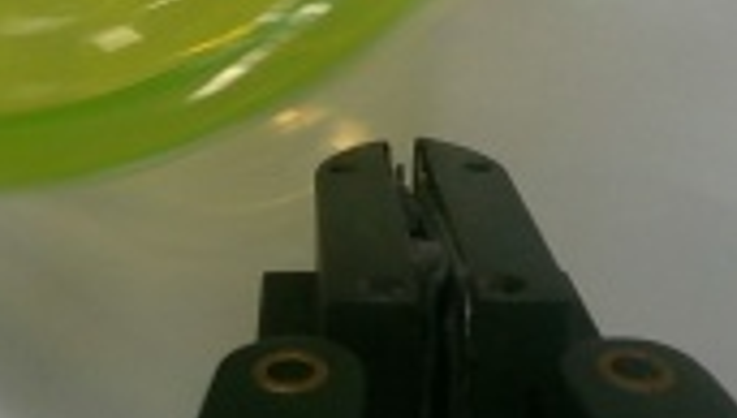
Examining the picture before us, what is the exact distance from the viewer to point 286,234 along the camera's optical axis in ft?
0.488

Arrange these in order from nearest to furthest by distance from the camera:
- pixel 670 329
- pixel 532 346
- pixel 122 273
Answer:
pixel 532 346, pixel 670 329, pixel 122 273

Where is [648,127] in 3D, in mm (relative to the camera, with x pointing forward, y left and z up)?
(139, -41, 12)

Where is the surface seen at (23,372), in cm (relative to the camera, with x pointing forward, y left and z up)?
(15.4, 5.7, -2.7)

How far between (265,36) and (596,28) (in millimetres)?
57

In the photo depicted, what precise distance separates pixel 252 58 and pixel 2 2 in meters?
0.058

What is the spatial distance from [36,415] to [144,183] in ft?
0.139

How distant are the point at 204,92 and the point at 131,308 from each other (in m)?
0.041

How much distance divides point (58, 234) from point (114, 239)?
0.43 inches

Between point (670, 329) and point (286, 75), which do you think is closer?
point (670, 329)

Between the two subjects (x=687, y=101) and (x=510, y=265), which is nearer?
(x=510, y=265)

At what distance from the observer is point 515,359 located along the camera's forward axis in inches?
3.10

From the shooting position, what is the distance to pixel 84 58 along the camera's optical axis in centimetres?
17.3

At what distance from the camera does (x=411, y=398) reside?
0.081 m

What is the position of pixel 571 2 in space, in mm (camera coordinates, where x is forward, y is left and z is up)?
(149, -32, 33)

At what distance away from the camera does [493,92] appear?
5.80 inches

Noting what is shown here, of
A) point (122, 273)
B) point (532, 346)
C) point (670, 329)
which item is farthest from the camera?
point (122, 273)

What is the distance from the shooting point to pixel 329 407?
69 mm

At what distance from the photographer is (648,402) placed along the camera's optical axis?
0.229 feet

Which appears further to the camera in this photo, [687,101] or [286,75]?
[286,75]

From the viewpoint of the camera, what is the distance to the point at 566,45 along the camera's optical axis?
14.7cm

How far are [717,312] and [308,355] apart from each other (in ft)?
0.240

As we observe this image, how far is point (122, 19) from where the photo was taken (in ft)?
0.570
